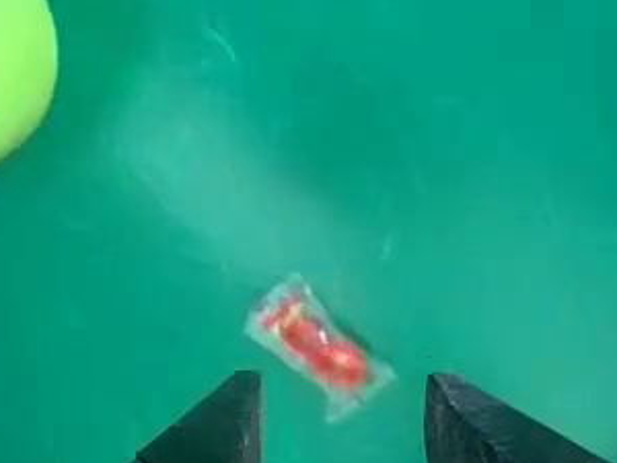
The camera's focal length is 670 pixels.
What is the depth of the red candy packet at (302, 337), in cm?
33.5
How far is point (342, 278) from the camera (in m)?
0.324
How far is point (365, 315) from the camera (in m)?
0.328
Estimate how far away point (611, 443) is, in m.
0.339
